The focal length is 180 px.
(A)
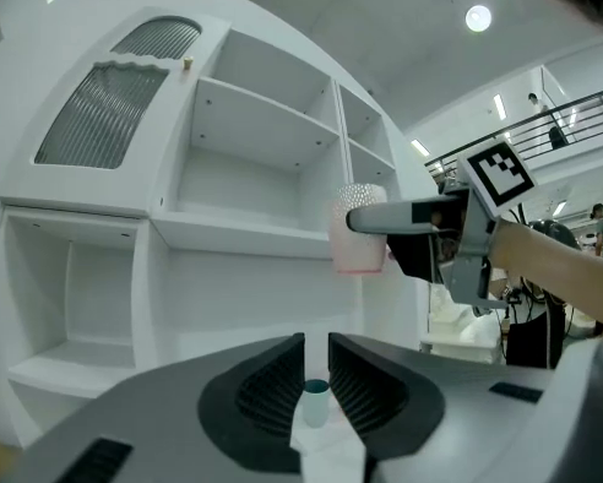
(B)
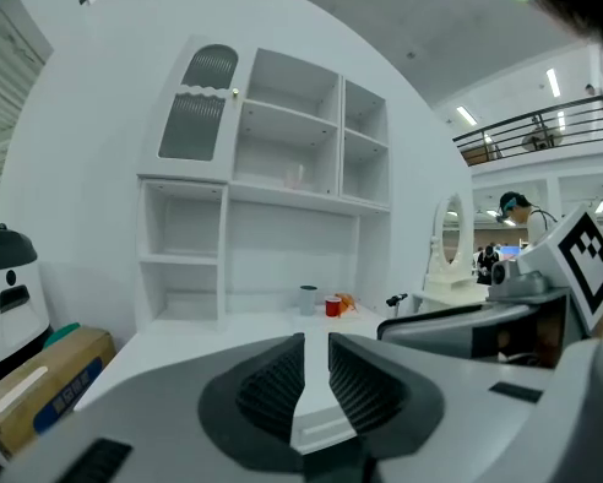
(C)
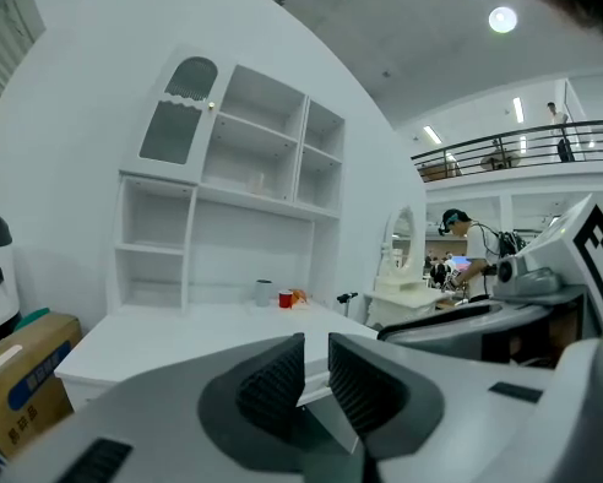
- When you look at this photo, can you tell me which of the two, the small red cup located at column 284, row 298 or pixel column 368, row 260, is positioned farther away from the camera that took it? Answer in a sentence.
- Pixel column 368, row 260 is more distant.
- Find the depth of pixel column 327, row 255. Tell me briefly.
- Roughly 1025 millimetres from the viewpoint.
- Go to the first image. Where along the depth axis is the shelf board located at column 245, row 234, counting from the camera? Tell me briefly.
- Roughly 325 millimetres from the viewpoint.
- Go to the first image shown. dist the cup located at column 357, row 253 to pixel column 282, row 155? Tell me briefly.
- About 494 millimetres apart.
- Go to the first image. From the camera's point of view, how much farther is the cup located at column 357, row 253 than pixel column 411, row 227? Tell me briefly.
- Something like 43 millimetres.
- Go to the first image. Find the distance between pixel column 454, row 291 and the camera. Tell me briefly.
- 142 millimetres or so.
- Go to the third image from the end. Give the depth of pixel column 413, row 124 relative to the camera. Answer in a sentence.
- The camera is 3982 millimetres from pixel column 413, row 124.
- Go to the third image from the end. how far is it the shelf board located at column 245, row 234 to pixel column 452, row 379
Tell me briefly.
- About 326 millimetres.
